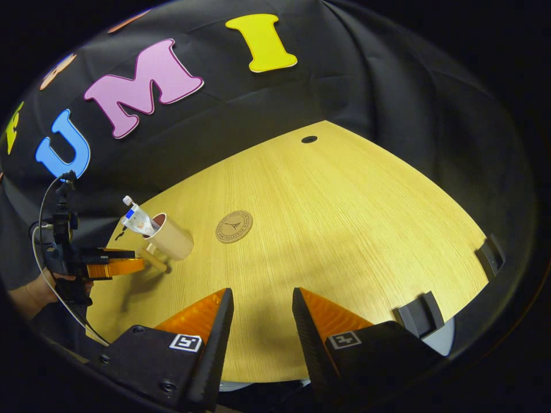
### Is pixel 105,185 nearer the camera than pixel 254,292, or is it the reverse?
Pixel 254,292

### Is pixel 162,237 nearer the camera than pixel 127,182, or is it the reverse?
Pixel 162,237

### Is pixel 156,160 nearer the camera than pixel 195,221, or is it the reverse?
Pixel 195,221

### How far is pixel 346,279 from where the picture was taken?
Approximately 23.0 cm

### Between pixel 162,237 and pixel 346,279, what's the distance?
Approximately 34.3 cm

### Compute the norm of the vector from pixel 105,185 to pixel 254,292.
Approximately 79.4 cm

### If I drew a straight line from pixel 156,160 to pixel 127,182, how long would it be?
Approximately 18.9 cm

